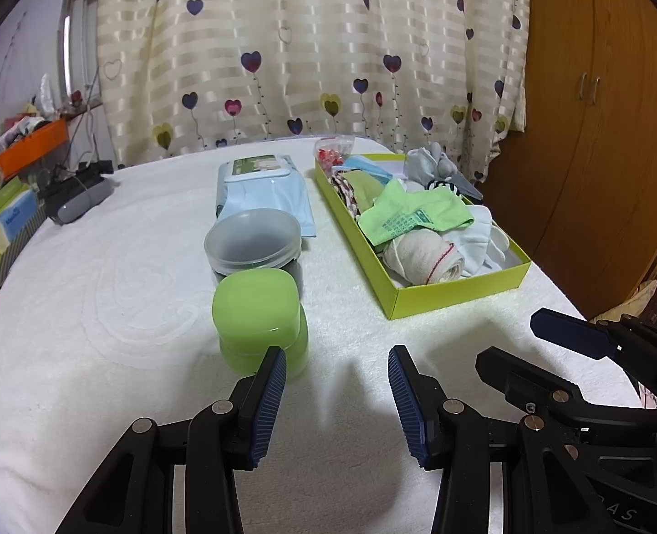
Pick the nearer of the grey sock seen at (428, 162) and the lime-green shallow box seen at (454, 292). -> lime-green shallow box
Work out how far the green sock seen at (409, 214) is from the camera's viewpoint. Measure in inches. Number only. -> 8.8
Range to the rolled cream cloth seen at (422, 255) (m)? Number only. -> 0.201
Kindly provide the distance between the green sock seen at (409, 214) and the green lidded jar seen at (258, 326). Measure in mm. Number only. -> 153
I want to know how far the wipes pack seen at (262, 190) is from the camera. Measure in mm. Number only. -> 239
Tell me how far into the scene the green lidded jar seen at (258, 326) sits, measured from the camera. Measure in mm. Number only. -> 134
